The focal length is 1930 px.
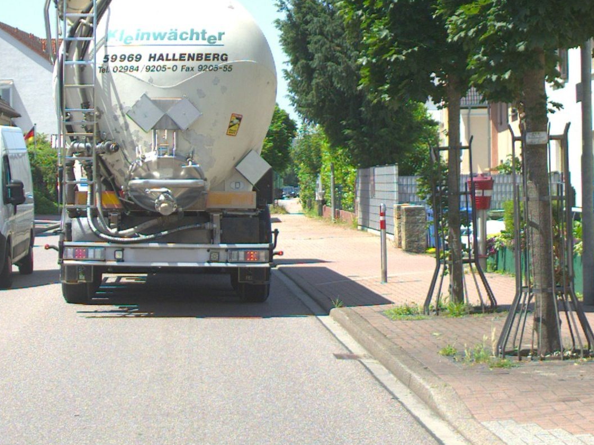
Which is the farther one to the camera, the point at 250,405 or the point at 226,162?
the point at 226,162

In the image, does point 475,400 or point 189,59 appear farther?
point 189,59

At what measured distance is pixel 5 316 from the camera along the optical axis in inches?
830

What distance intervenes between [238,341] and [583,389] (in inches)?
229

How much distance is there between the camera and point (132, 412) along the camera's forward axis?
12462mm

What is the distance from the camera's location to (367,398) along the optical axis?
525 inches

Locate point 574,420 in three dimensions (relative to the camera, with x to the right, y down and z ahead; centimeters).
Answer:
(168, 119, 1174)

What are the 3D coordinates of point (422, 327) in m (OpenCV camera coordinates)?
(1.16, 0.97, 17.90)

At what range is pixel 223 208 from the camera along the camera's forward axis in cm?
2124

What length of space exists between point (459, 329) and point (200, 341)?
2.41 metres

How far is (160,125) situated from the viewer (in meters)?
20.4

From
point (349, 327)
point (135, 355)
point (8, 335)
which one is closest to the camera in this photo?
point (135, 355)

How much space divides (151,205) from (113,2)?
225 cm

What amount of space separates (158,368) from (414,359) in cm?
204

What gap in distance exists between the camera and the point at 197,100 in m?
20.5

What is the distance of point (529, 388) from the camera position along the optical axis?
42.4 feet

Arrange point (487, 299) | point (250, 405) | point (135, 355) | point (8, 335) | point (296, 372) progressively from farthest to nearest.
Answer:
point (487, 299)
point (8, 335)
point (135, 355)
point (296, 372)
point (250, 405)

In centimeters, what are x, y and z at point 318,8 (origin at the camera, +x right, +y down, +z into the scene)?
(59, -584, 5293)

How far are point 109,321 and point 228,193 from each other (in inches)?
82.3

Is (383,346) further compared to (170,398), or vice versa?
(383,346)

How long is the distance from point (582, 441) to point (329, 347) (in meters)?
6.64

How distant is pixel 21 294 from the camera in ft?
83.6

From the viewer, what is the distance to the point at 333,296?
24.3 meters
